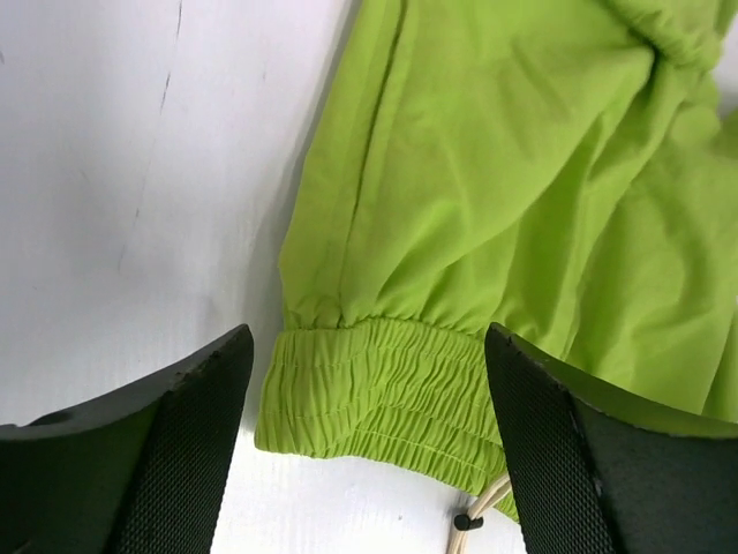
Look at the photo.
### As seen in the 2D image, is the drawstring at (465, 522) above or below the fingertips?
below

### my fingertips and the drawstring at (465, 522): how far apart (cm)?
17.7 cm

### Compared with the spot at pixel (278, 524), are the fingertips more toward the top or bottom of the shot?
top

